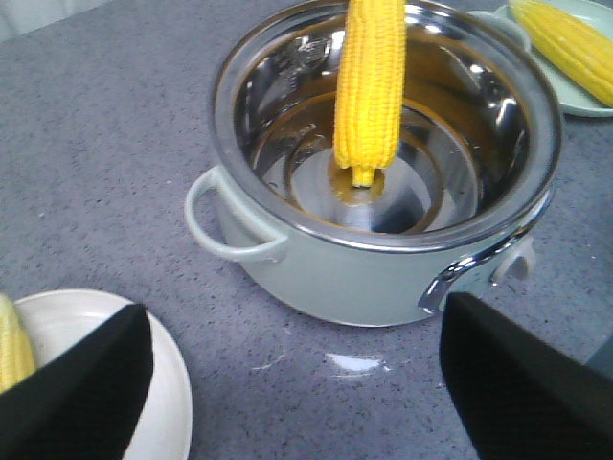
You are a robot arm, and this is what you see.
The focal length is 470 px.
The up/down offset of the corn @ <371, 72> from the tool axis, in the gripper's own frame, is 3.7 cm up.
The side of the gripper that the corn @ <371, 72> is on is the right.
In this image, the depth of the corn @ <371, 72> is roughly 35.8 cm.
